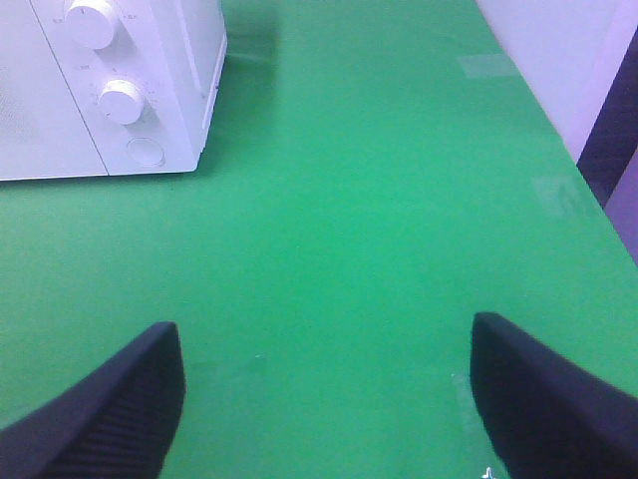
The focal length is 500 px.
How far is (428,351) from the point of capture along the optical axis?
15.71 inches

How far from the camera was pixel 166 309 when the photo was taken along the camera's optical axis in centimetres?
42.2

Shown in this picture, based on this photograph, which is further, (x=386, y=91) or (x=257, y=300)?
(x=386, y=91)

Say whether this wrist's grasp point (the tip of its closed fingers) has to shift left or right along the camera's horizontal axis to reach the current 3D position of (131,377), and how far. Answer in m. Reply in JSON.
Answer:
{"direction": "left", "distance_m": 0.036}

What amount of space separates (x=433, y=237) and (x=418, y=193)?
2.39 inches

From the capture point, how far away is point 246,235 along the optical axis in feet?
1.572

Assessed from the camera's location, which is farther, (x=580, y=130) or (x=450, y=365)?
(x=580, y=130)

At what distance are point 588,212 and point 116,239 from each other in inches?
18.33

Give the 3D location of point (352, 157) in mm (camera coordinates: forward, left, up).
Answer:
(560, -37, 71)

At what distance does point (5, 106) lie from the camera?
464mm

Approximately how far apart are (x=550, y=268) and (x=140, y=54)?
40.9cm

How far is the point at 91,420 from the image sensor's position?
0.259 ft

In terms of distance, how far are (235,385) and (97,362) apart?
0.307m

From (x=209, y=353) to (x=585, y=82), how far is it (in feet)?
1.482

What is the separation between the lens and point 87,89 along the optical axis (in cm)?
45.0

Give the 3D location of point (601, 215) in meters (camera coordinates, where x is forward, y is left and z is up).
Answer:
(0.505, -0.282, 0.005)

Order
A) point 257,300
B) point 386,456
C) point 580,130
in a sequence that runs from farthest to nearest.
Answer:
1. point 580,130
2. point 257,300
3. point 386,456

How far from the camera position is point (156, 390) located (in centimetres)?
11.0

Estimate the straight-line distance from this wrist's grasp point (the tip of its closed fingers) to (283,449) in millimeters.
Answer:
262

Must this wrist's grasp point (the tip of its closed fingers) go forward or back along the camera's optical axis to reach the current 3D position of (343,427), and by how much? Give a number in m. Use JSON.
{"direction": "forward", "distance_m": 0.238}

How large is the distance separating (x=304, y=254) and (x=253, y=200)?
0.089m

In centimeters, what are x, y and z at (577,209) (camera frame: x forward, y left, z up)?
(51.0, -26.1, 1.1)

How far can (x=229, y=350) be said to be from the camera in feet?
1.304

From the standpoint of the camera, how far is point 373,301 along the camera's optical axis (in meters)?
0.430

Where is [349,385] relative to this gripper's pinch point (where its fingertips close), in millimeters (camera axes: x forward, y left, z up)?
(259, -22, -94)

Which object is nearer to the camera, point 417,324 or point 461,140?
point 417,324

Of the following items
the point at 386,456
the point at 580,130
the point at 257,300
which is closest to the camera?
the point at 386,456
